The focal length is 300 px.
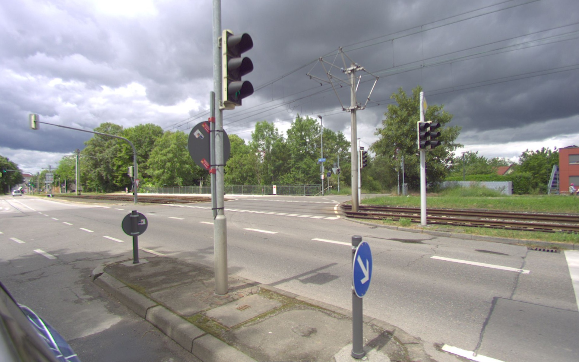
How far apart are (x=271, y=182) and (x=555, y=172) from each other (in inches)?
1677

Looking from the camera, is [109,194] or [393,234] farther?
[109,194]

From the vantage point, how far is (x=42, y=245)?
30.2 feet

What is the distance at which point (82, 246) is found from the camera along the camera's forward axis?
8.78 metres

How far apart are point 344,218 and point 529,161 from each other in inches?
1555

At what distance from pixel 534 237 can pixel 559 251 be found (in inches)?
31.0

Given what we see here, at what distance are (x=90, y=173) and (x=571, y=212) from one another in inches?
3391

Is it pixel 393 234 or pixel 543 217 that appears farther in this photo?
pixel 543 217

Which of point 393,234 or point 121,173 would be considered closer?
point 393,234

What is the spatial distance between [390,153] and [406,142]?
1.61 meters

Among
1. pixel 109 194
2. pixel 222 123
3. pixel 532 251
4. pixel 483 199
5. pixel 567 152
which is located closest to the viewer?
pixel 222 123

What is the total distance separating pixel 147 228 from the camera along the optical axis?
12.4m

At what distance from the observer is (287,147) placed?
126 ft

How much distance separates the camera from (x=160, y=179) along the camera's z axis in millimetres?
61428

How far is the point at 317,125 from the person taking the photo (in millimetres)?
45317

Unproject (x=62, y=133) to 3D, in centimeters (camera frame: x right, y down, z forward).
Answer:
(-1578, -322, 2138)

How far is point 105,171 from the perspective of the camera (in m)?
73.3

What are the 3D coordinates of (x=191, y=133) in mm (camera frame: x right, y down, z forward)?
(-1094, -524, 3506)

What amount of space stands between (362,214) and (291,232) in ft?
20.6

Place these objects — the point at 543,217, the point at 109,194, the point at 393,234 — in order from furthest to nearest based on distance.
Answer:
the point at 109,194 → the point at 543,217 → the point at 393,234

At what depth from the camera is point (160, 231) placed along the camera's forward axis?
37.3 feet

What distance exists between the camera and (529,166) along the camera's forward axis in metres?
39.1

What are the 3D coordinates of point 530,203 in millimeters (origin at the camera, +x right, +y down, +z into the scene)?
(12368, 1136, 15140)
